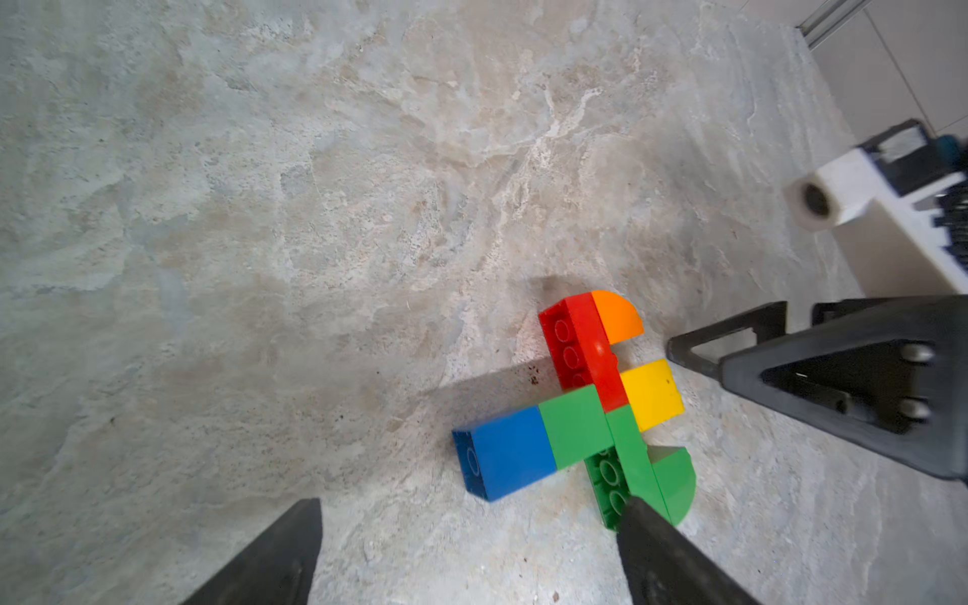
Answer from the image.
Is the small green lego brick @ (576, 425) at a distance of less than 20 cm from the tips of the gripper fingers? Return a boolean.
true
